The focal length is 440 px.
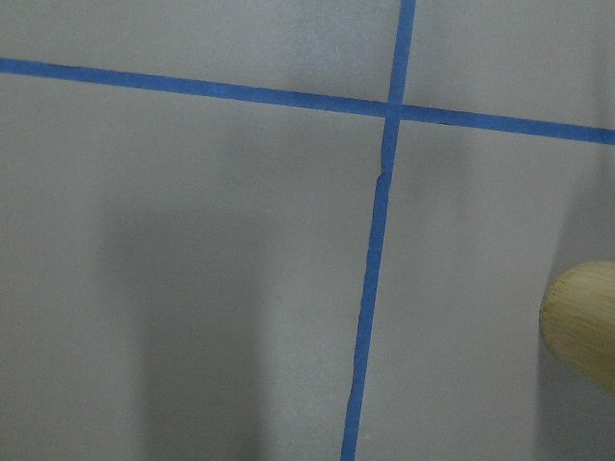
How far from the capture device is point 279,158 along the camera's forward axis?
30.8 cm

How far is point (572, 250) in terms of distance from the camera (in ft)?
1.018

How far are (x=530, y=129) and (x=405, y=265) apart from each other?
12.7 centimetres

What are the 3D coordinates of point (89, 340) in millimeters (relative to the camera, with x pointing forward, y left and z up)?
(315, 155, -79)

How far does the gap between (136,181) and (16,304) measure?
4.88 inches

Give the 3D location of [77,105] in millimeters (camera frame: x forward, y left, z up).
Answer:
(306, 159, 86)

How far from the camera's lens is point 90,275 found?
1.026 ft

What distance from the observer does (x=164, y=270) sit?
0.312 metres

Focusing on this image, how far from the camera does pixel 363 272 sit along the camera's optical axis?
0.312 m

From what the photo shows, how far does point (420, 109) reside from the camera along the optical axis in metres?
0.305

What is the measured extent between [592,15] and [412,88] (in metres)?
0.132

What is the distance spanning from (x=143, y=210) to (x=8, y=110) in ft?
0.381

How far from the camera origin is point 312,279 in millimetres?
312

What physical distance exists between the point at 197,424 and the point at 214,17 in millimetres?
285

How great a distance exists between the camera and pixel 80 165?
1.011 feet

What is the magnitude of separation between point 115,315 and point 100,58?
0.179m

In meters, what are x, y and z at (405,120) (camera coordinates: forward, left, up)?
(0.306, -0.067, 0.075)

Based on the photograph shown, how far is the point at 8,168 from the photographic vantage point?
309mm
